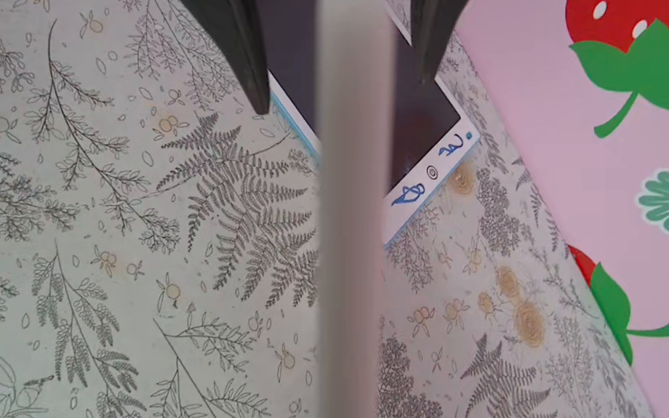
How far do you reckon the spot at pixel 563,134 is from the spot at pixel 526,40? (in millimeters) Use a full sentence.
The spot at pixel 563,134 and the spot at pixel 526,40 sit about 103 mm from each other.

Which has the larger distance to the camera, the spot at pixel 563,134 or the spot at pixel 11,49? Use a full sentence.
Measured from the camera, the farther of the spot at pixel 563,134 and the spot at pixel 11,49 is the spot at pixel 563,134.

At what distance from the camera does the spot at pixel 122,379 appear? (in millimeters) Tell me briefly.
The depth of the spot at pixel 122,379 is 287 mm.

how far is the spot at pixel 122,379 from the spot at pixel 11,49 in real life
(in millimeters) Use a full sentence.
The direct distance between the spot at pixel 11,49 and the spot at pixel 122,379 works out to 206 mm.

